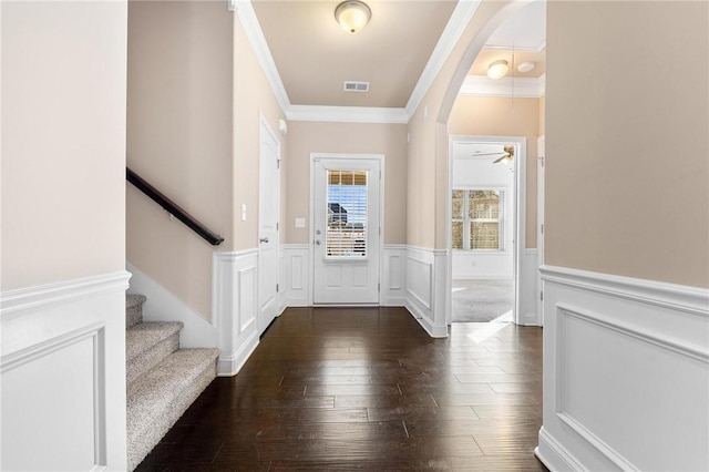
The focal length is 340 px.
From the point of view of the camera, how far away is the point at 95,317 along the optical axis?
1.07m

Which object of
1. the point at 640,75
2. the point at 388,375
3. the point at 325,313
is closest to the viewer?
the point at 640,75

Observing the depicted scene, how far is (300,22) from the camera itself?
2748 mm

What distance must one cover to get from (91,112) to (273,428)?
63.1 inches

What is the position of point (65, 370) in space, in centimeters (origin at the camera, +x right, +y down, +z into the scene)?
(-82, 38, 96)

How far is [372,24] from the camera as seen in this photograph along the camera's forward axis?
9.02 ft

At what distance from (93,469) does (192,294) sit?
4.55 ft

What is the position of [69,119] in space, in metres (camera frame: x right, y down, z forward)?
(-0.81, -0.33, 0.96)

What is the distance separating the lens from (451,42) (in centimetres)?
287

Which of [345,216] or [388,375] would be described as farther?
[345,216]

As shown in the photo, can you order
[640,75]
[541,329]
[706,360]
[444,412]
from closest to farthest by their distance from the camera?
[706,360], [640,75], [444,412], [541,329]

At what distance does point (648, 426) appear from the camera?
103 cm

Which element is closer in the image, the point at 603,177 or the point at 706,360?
the point at 706,360

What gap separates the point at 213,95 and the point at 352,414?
89.6 inches

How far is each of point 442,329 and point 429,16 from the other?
2.74 meters

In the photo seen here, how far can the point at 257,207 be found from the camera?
306 cm

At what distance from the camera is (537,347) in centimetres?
302

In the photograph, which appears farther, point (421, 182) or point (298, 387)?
point (421, 182)

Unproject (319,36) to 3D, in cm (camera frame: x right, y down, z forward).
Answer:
(-30, -173, 293)

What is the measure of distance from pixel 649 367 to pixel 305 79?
147 inches

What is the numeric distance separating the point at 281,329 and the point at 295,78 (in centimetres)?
273

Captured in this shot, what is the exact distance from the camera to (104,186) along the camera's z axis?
1.11m

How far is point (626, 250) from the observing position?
3.63 feet
